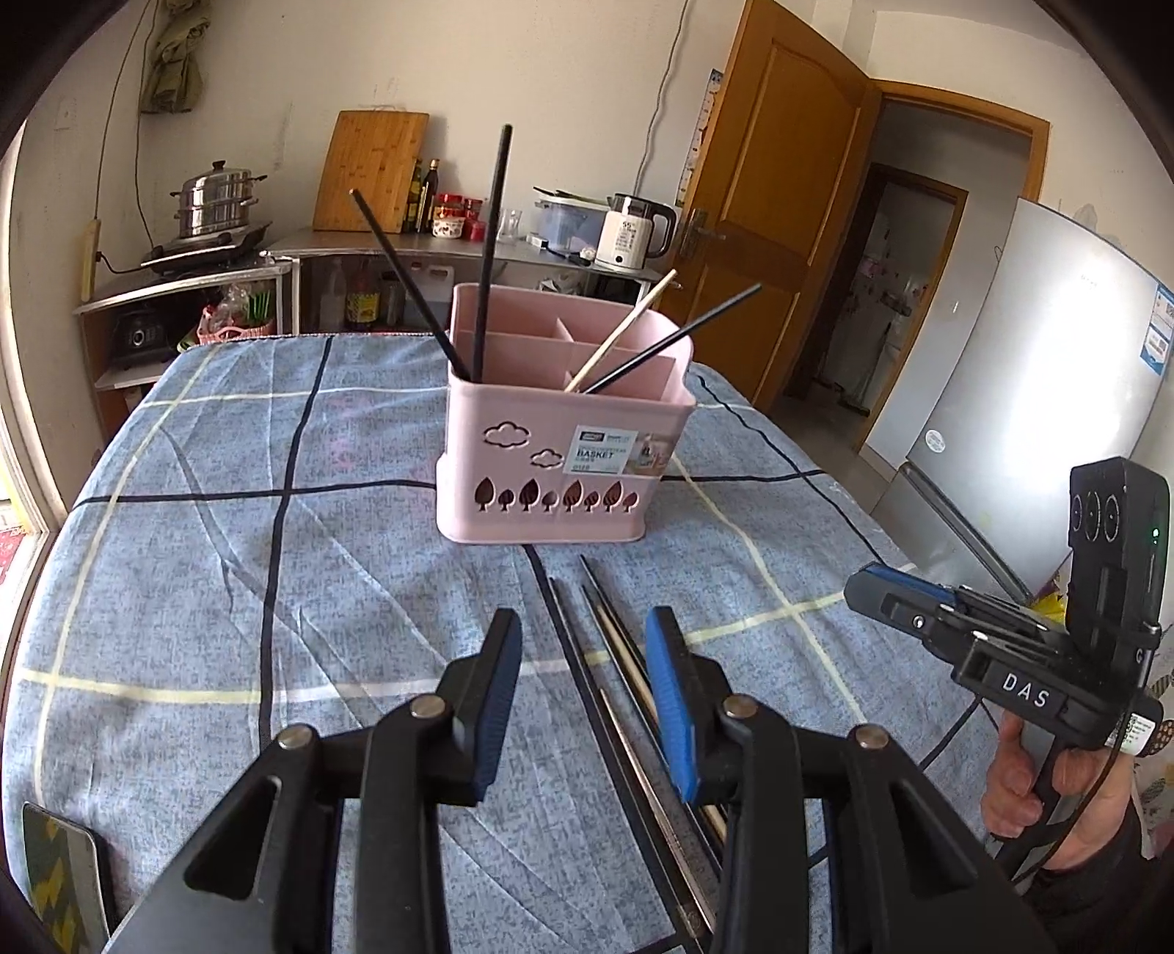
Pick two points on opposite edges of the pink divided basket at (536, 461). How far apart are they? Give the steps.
Real size ≈ 17.2 cm
Edge pixels: (551, 542), (584, 297)
Size in the image = √((584 − 551)² + (542 − 297)²) = 247 px
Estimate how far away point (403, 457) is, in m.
0.33
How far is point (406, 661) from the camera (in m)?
0.21
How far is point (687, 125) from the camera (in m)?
1.27
